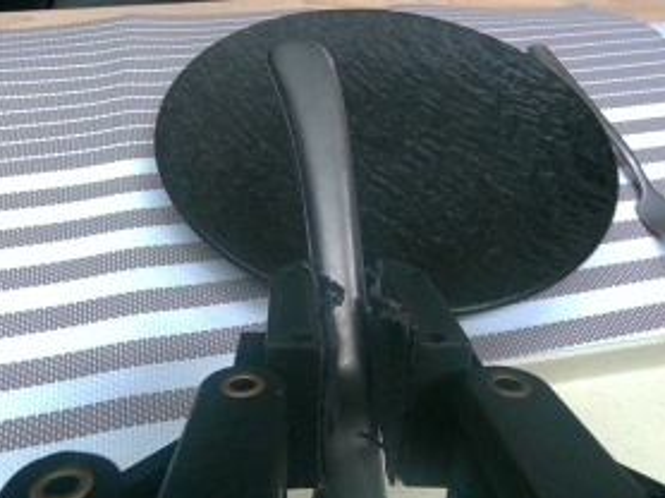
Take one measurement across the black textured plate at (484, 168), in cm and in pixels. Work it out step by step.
True size ≈ 20.4 cm
Edge pixels: (161, 112), (616, 195)
Size in pixels = √((616 − 161)² + (195 − 112)²) = 463 px
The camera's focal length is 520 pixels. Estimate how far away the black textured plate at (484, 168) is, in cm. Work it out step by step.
Depth = focal length × true size / size in pixels = 520 × 20.4 / 463 = 22.9 cm
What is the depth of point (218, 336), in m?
0.20
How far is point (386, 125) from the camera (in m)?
0.26
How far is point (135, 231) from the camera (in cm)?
22.6
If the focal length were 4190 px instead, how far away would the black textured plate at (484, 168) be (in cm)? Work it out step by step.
Depth = focal length × true size / size in pixels = 4190 × 20.4 / 463 = 184.6 cm
